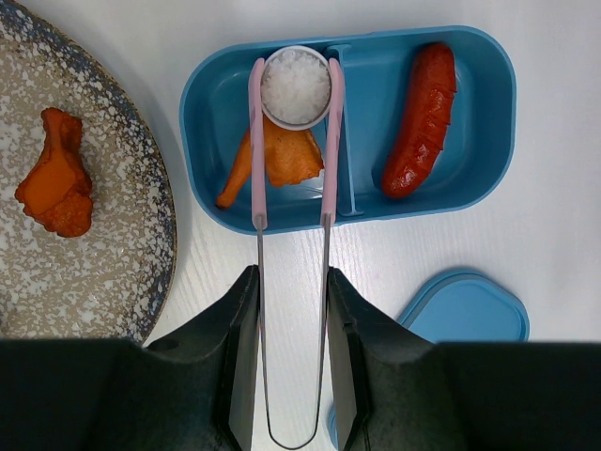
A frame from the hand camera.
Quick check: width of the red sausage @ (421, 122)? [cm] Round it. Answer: roughly 3 centimeters
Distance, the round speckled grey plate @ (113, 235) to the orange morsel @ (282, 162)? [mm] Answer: roughly 121 millimeters
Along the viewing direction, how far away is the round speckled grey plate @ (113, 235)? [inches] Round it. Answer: roughly 9 inches
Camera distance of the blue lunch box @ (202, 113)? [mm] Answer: roughly 224 millimeters
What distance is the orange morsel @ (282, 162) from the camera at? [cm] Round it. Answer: roughly 22 centimeters
